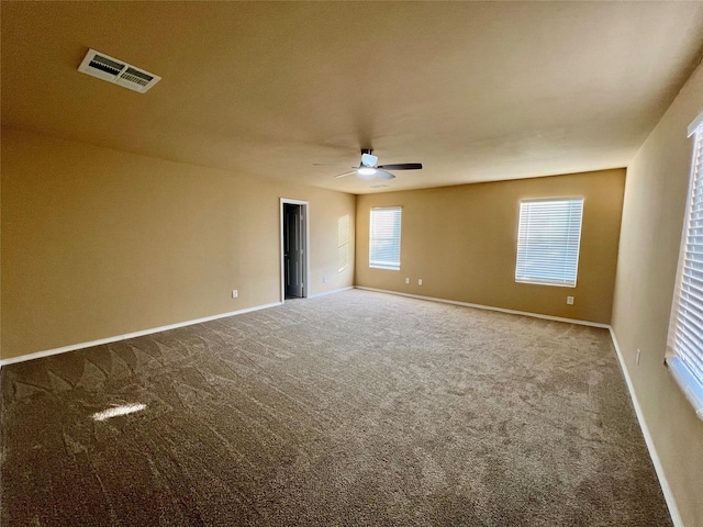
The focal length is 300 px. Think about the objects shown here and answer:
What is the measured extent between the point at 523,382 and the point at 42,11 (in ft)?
14.0

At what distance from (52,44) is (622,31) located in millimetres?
3031

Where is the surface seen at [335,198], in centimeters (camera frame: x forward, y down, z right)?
(715, -157, -38)

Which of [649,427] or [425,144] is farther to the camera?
[425,144]

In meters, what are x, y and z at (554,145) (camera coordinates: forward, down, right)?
(3.37, -1.34, 2.29)

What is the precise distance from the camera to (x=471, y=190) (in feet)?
19.4

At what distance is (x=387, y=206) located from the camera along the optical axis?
23.6 ft

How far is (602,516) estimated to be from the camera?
154 cm

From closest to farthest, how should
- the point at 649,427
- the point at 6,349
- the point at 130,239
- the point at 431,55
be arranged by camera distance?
1. the point at 431,55
2. the point at 649,427
3. the point at 6,349
4. the point at 130,239

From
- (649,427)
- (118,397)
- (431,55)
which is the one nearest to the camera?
(431,55)

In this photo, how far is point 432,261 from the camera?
6.56 metres

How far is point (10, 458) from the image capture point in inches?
73.8

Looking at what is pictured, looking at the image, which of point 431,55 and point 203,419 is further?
point 203,419

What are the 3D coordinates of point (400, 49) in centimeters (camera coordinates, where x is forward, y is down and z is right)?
(167, -120, 27)

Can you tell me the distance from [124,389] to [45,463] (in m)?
0.93

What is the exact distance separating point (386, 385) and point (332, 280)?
4.58m

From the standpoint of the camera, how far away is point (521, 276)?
5449mm

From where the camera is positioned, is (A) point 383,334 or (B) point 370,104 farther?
(A) point 383,334

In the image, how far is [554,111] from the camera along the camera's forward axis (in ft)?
8.07

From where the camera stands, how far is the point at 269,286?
5.86 meters

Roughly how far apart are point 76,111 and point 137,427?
2709 millimetres

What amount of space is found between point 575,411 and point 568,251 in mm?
3358

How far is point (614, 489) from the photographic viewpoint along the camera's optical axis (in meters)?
1.72
